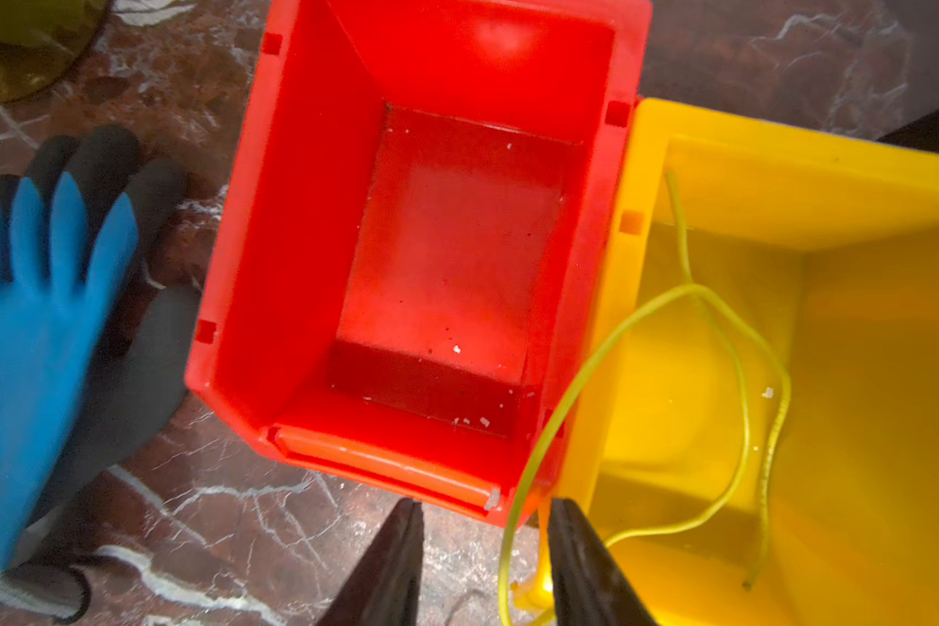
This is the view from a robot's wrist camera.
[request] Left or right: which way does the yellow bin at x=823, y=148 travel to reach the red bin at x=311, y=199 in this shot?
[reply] left
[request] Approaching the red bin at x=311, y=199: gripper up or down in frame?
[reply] up
